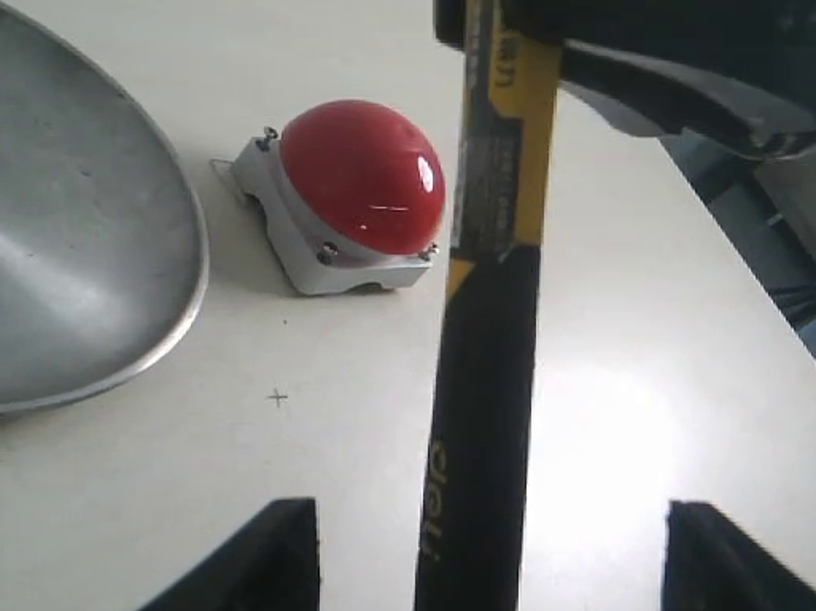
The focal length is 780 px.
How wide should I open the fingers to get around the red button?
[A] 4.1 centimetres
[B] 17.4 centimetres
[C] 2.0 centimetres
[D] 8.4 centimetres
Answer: [D] 8.4 centimetres
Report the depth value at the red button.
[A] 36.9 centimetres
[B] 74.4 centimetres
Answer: [A] 36.9 centimetres
